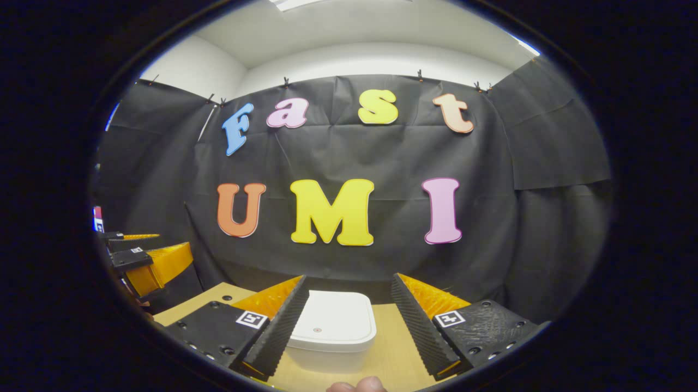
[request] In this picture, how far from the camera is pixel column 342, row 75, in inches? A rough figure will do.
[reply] 29
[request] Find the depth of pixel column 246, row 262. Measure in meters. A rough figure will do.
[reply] 0.68
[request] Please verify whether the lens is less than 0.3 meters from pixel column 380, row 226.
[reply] Nope.
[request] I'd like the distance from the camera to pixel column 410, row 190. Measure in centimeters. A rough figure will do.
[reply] 66
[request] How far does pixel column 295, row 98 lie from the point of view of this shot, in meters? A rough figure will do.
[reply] 0.75
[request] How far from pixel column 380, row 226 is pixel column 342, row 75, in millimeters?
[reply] 950
